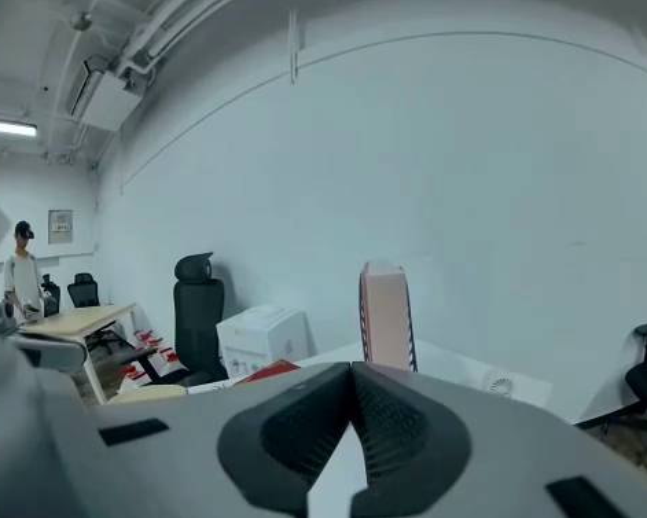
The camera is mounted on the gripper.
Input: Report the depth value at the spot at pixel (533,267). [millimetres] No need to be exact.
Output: 596 mm
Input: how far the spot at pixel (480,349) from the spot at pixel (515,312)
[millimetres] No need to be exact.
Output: 226 mm
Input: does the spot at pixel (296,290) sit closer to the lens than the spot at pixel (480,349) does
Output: no
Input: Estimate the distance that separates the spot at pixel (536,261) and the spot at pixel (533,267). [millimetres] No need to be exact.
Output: 26 mm
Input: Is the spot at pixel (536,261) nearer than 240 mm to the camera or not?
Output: no
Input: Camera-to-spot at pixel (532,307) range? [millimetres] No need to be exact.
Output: 603 mm
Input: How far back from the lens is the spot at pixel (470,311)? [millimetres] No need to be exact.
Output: 726 mm
